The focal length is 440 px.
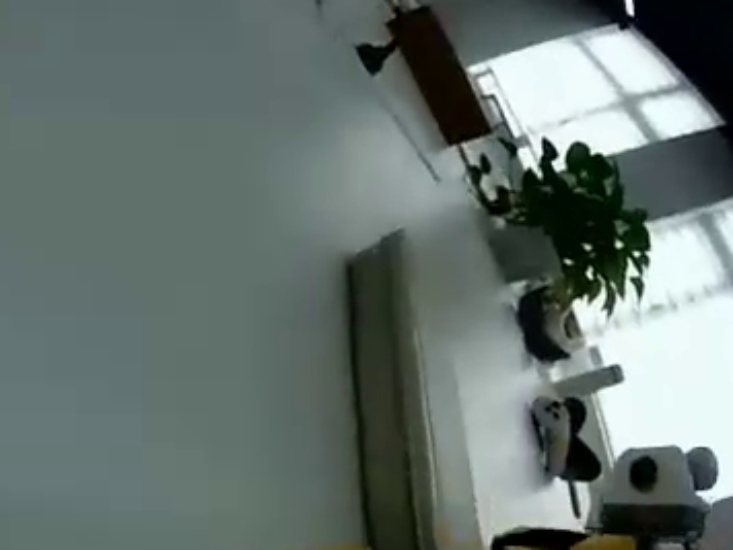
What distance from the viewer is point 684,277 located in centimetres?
225.2

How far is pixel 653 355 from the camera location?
85.27 inches

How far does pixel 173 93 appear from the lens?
144mm

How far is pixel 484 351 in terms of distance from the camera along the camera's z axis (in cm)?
45.7

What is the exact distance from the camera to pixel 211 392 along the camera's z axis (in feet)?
0.375

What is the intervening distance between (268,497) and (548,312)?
3.040 feet

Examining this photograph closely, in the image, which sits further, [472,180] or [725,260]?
[725,260]

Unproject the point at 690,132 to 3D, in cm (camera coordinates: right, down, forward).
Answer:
(240.7, -125.6, 258.8)

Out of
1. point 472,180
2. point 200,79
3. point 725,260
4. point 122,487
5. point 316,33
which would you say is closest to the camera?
point 122,487

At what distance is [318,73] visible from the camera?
0.963 ft

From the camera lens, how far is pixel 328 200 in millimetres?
234

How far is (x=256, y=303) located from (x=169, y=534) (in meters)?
0.083

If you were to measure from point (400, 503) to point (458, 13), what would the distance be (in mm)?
5942

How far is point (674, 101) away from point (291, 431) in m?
4.152

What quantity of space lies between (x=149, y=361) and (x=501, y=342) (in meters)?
0.539

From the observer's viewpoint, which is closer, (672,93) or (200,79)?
(200,79)

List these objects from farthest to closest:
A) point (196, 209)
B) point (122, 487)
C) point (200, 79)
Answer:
point (200, 79) > point (196, 209) > point (122, 487)

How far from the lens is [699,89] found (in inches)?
112.06

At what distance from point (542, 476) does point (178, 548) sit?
567 mm

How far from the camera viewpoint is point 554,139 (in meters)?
3.317

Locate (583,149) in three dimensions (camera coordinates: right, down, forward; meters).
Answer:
(0.488, -0.315, 0.905)

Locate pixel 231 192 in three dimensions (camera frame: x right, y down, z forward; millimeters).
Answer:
(-52, -32, 159)

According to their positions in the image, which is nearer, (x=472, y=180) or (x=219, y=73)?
(x=219, y=73)
